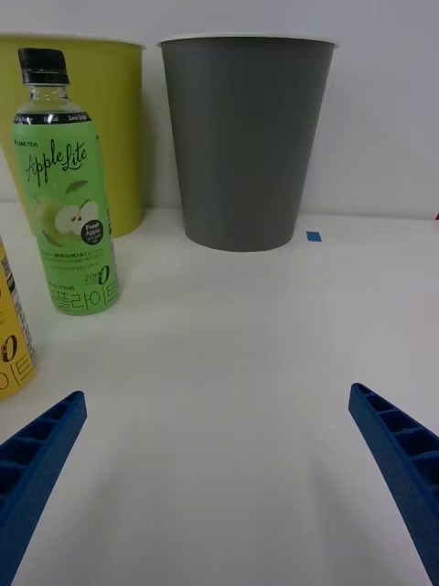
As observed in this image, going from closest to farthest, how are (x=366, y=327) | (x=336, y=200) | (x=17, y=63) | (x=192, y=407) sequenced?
1. (x=192, y=407)
2. (x=366, y=327)
3. (x=17, y=63)
4. (x=336, y=200)

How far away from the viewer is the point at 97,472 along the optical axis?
0.20m

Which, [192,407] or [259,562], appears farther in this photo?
[192,407]

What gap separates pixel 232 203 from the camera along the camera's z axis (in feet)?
1.43

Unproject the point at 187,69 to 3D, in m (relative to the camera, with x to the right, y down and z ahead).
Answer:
(-0.032, -0.233, 0.370)

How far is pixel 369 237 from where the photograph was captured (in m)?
0.52

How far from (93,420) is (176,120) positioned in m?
0.35

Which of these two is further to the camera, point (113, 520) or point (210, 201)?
point (210, 201)

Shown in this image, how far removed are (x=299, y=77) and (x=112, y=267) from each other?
0.27m

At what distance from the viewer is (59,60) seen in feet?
0.82

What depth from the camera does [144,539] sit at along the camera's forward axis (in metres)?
0.17

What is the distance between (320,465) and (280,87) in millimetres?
349

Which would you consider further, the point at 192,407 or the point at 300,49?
the point at 300,49

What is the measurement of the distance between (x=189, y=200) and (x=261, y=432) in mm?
322

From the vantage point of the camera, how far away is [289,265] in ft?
1.43

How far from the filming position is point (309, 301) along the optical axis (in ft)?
1.20

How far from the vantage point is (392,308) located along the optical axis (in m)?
0.36

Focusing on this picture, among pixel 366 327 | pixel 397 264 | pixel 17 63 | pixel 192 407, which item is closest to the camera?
pixel 192 407

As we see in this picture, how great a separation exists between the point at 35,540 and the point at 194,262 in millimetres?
317

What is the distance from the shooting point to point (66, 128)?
0.26 metres

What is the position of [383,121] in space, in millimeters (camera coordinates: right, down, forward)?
(246, -257, 529)

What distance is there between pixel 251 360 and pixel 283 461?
9.0 cm

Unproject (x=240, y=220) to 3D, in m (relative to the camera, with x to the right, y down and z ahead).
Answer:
(0.027, -0.091, 0.445)
